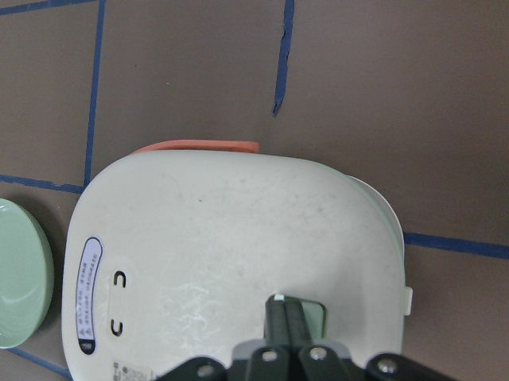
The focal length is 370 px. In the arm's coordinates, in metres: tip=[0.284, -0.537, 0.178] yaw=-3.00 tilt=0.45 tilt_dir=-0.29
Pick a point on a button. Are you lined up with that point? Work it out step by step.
Button: pixel (315, 313)
Spot straight below the gripper: (354, 268)
Gap right in the image: about 0.015 m, ignoring height (the point only appears left of the landing spot because of the viewpoint)
Gap up in the image: about 0.007 m, ignoring height (the point only appears below the landing spot because of the viewpoint)
Image right, in the arm's axes = (cos(yaw), sin(yaw)) = (cos(-3.00), sin(-3.00)) = (-0.990, -0.141)
Image up, in the arm's axes = (-sin(yaw), cos(yaw)) = (0.141, -0.990)
Move = gap right * image right + gap up * image up = 0.015 * (-0.990, -0.141) + 0.007 * (0.141, -0.990) = (-0.014, -0.009) m
New position = tip + move = (0.284, -0.537) + (-0.014, -0.009) = (0.270, -0.546) m
Length of the move = sqrt((-0.014)^2 + (-0.009)^2) = 0.017 m
Lined up (within 0.02 m)? 0.017 < 0.02, so yes
